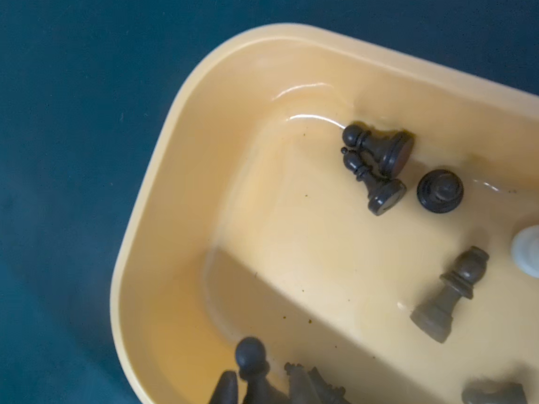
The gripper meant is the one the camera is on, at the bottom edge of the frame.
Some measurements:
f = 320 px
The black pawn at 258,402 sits 1 cm from the gripper's fingertips.
